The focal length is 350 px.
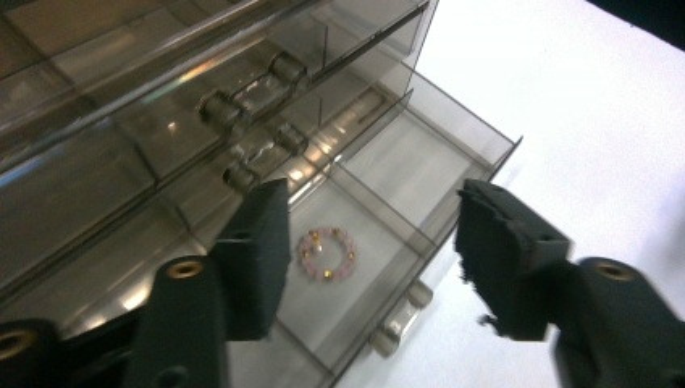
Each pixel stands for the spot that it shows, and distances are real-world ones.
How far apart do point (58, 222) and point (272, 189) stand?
0.171 ft

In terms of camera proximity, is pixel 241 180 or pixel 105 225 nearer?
pixel 105 225

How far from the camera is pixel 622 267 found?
70mm

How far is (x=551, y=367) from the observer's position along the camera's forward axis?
15.8cm

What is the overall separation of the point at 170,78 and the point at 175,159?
1.02 inches

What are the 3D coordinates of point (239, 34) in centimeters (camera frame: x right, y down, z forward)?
(-2.8, -4.3, 9.4)

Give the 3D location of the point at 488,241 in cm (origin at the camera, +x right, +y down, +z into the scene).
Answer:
(3.6, 1.2, 8.7)

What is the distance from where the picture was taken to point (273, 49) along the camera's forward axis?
10.6 cm

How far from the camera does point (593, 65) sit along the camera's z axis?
0.265 metres

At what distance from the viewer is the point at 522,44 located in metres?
0.267

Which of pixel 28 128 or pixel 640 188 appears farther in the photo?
pixel 640 188

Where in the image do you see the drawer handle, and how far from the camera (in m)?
(399, 317), 0.146 m

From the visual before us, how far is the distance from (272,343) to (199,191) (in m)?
0.073

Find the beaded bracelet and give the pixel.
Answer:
(328, 253)

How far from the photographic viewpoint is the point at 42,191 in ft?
0.254

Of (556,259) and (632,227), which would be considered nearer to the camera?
(556,259)

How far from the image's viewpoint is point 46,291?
0.310 feet

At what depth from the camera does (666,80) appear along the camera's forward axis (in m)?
0.267

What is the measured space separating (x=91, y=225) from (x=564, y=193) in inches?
8.97
